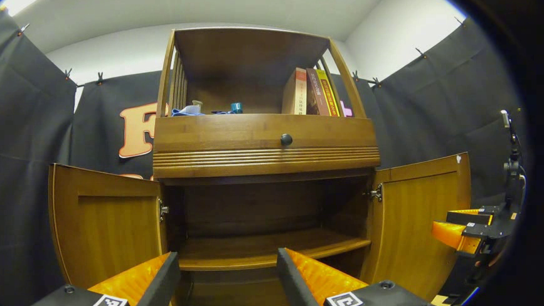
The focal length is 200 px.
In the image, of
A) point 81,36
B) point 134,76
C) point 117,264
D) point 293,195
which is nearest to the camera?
point 117,264

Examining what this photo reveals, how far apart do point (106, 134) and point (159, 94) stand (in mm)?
682

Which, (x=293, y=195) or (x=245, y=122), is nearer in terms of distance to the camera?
(x=245, y=122)

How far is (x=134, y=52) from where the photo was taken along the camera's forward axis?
1491 millimetres

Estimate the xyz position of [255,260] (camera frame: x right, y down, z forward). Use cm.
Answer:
(-2.5, 29.2, 42.0)

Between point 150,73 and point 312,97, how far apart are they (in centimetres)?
97.0

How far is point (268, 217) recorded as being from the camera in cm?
74.1

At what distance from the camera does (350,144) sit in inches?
19.29

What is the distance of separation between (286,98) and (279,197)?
47.1cm

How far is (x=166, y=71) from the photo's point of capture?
486 mm

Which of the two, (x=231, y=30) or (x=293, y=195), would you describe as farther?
(x=293, y=195)

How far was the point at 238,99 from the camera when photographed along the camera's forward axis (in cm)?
90.7

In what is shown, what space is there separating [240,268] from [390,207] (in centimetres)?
40.4

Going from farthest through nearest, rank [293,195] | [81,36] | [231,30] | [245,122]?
[81,36] → [293,195] → [231,30] → [245,122]

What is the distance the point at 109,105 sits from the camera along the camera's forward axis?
849mm

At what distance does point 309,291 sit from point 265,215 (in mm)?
684

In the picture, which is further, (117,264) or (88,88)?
(88,88)

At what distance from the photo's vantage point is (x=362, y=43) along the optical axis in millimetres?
1854

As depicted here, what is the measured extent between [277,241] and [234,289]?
365mm

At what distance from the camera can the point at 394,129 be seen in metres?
1.19

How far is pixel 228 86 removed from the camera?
91.0 centimetres

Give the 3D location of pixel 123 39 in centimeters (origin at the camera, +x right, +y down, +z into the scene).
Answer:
(-160.5, -160.9, 151.9)

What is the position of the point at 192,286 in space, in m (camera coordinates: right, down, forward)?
(-0.299, 0.656, 0.629)
